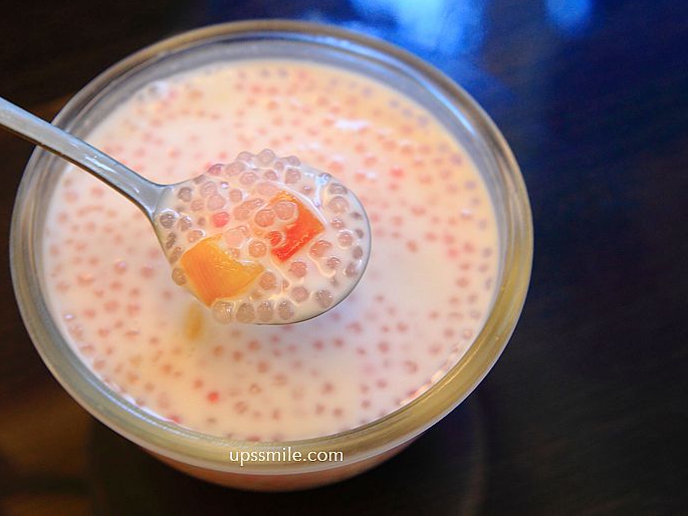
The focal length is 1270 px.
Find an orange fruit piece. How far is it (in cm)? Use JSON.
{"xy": [216, 271], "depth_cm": 27.8}
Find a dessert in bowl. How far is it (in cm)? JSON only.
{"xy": [309, 362], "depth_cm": 28.6}
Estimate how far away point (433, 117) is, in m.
0.32
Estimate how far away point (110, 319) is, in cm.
29.3
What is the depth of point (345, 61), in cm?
32.8
